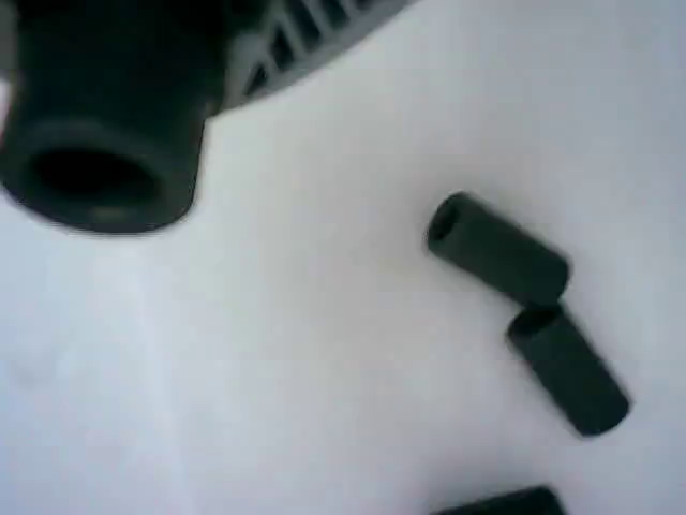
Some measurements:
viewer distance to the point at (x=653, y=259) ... 0.25 m.
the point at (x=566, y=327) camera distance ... 0.23 m.
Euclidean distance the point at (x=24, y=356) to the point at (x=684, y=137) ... 0.39 m.
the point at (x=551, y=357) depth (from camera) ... 0.23 m.
